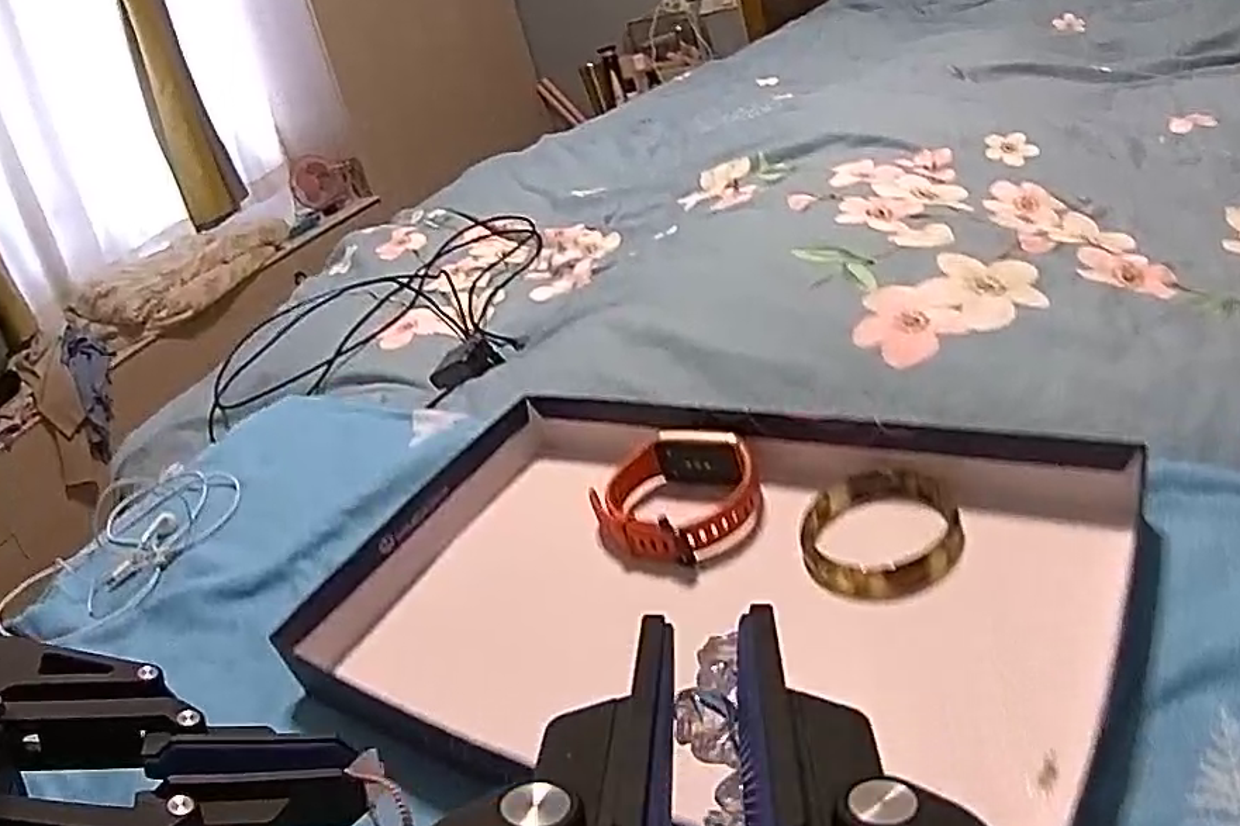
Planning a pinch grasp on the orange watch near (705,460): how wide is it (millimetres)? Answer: 71 mm
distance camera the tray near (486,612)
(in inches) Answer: 13.8 in
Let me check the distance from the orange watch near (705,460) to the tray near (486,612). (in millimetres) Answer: 115 mm
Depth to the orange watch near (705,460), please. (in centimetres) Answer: 37.8 cm
